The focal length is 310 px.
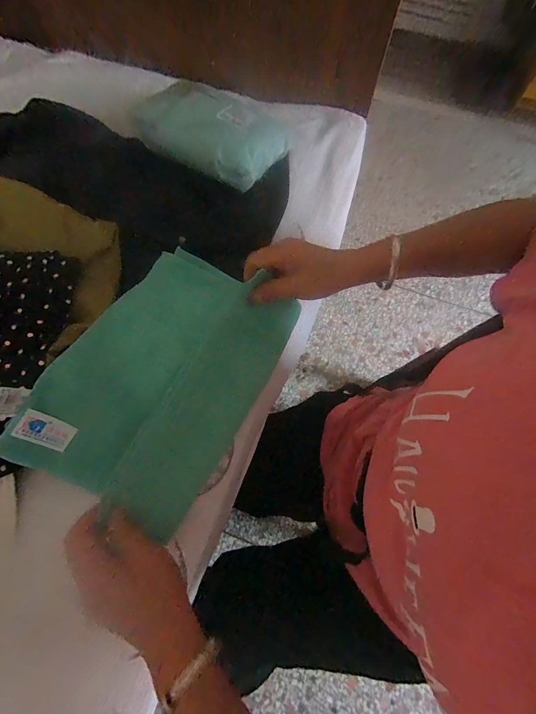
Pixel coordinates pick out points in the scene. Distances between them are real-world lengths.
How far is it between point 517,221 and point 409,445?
257 mm

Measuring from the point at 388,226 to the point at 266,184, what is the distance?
81.7 centimetres

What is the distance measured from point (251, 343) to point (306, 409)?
23.6 cm

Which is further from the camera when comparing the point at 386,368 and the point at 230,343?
the point at 386,368

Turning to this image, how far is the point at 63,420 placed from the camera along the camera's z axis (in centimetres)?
32.3

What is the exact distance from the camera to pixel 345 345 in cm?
100.4

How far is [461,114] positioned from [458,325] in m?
0.999

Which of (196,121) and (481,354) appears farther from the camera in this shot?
(196,121)

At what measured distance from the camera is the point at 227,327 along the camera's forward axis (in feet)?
1.335

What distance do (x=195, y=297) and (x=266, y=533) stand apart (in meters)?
0.702

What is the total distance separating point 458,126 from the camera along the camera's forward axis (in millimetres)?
1312

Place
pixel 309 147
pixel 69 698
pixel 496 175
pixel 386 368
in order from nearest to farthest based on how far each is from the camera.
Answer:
pixel 69 698, pixel 309 147, pixel 386 368, pixel 496 175

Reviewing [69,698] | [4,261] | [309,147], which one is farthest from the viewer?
[309,147]

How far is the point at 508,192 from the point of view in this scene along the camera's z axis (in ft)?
3.754

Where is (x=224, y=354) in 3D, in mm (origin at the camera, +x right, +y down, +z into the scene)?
(-57, -3, 405)

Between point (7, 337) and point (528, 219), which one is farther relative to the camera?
point (7, 337)

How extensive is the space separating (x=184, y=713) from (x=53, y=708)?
192 millimetres

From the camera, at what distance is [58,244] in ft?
1.255

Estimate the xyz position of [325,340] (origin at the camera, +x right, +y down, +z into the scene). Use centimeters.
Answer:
(19.0, -5.4, 100.9)

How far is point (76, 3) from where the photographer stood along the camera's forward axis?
1.900 ft

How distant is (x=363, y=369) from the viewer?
3.179 ft

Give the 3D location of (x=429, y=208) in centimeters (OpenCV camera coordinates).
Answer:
(60.6, -55.5, 115.0)

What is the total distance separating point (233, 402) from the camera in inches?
15.77
